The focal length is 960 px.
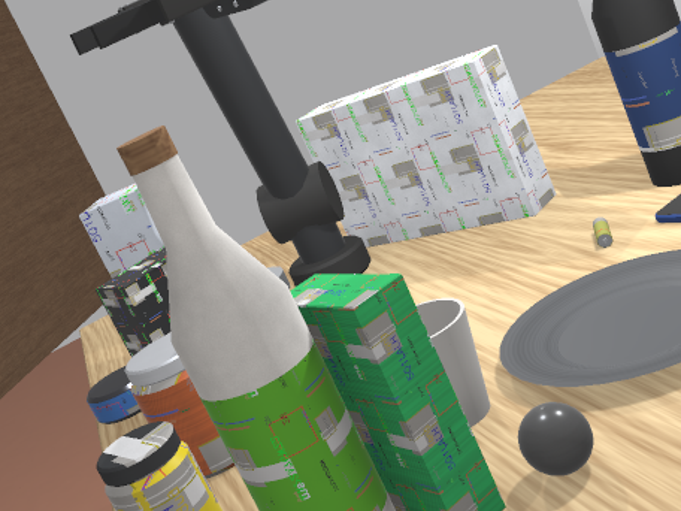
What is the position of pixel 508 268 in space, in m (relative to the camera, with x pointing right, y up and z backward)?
(0.169, -0.013, -0.984)

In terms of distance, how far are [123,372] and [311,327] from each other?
1.839 ft

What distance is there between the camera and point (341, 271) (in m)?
1.155

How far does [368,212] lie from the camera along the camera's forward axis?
1.240m

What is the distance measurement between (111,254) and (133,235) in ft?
0.125

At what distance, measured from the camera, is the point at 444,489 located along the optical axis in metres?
0.575

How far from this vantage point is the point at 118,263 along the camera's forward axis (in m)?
1.107

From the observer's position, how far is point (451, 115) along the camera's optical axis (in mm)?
1098

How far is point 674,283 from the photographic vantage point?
30.85 inches

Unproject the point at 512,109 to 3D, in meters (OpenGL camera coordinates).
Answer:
(0.193, 0.163, -1.094)

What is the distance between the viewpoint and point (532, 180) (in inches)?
43.44

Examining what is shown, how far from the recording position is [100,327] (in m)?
1.494

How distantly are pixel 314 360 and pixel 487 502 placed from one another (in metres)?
0.143

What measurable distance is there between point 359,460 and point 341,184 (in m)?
0.704
